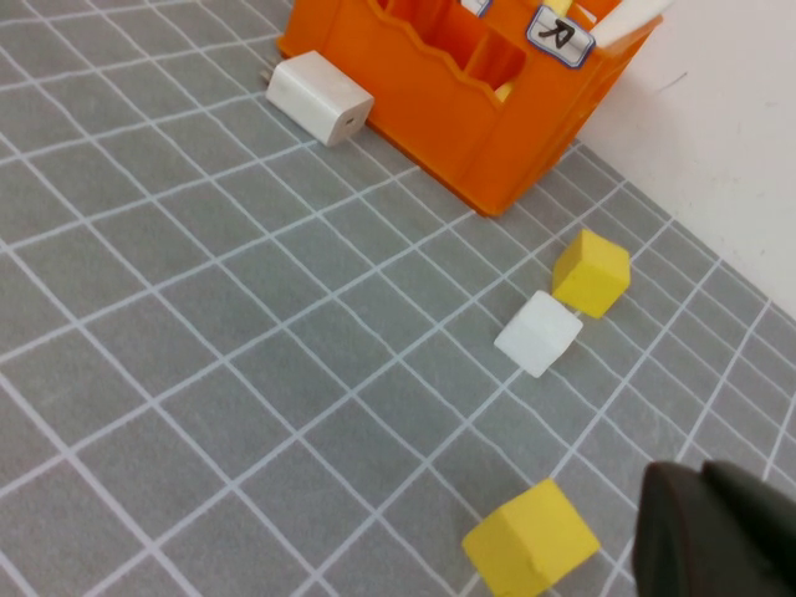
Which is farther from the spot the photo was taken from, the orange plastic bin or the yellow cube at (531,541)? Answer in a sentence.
Of the orange plastic bin and the yellow cube at (531,541), the camera is farther from the orange plastic bin.

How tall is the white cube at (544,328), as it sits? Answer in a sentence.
The white cube at (544,328) stands 0.028 m high.

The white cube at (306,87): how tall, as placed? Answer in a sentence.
In this pose, the height of the white cube at (306,87) is 0.027 m.

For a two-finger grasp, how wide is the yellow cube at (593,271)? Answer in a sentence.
The yellow cube at (593,271) has a width of 0.048 m.

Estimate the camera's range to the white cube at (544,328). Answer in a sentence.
From where the picture was taken, the white cube at (544,328) is about 0.406 m away.

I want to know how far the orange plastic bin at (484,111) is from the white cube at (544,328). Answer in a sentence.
The segment joining the orange plastic bin at (484,111) and the white cube at (544,328) has a length of 0.146 m.

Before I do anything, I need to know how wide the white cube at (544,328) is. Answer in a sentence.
To grasp the white cube at (544,328), the gripper must open about 0.032 m.

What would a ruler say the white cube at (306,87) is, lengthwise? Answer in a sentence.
At its longest, the white cube at (306,87) measures roughly 0.065 m.

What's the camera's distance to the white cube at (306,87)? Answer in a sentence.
The white cube at (306,87) appears at a camera distance of 0.464 m.

